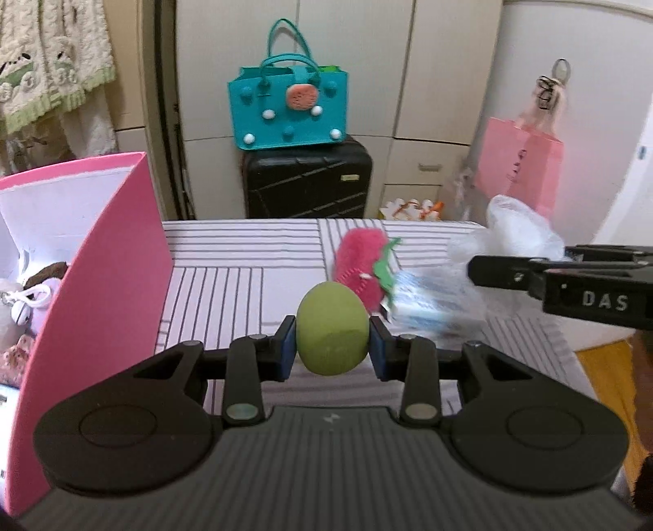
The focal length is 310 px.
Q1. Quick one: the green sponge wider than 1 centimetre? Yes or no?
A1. yes

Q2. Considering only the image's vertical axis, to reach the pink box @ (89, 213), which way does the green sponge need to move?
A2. up

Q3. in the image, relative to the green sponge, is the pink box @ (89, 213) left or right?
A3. left

